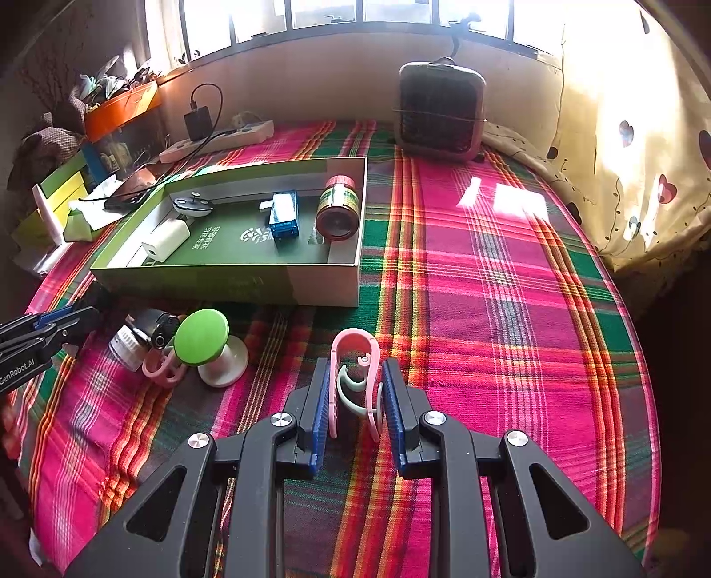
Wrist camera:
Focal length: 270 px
The pink clip located at (356, 378) — depth?
117mm.
closer one? the spot at pixel (533, 378) / the spot at pixel (325, 202)
The spot at pixel (533, 378).
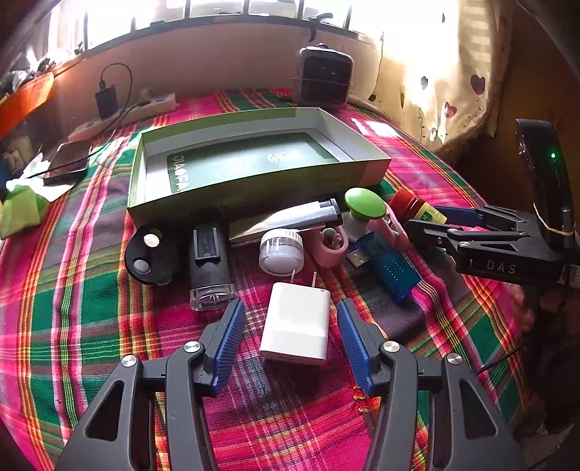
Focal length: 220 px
The white charger located at (295, 324) — depth?
106mm.
closer one? the white cap located at (281, 249) / the spot at pixel (215, 75)
The white cap located at (281, 249).
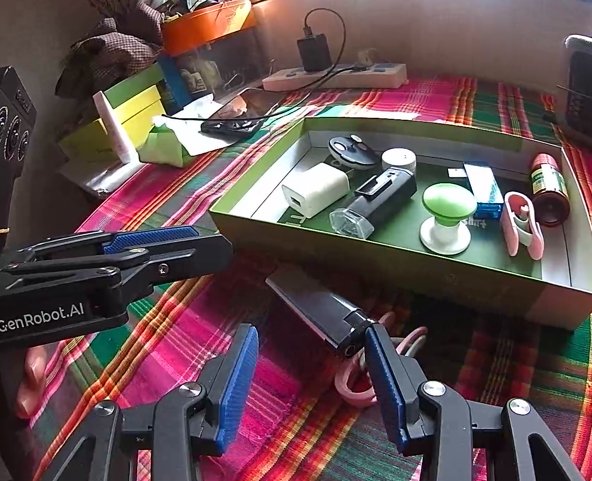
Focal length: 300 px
The green cardboard box located at (407, 272) — depth?
145mm.
closer one? the green knob located at (448, 204) / the spot at pixel (246, 313)
The green knob located at (448, 204).
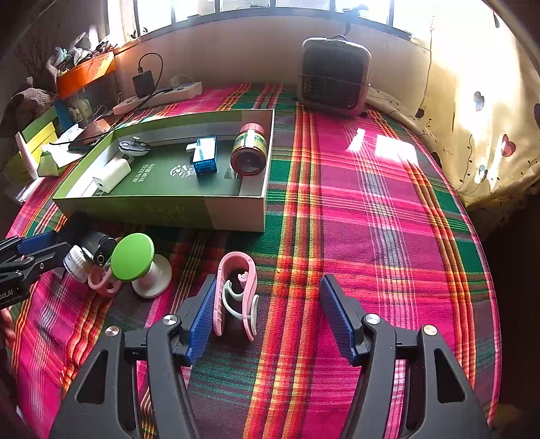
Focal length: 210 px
The spot at pixel (299, 272) — depth?
132mm.
closer one? the spot at pixel (306, 92) / the plaid desk located at (388, 236)
The plaid desk located at (388, 236).
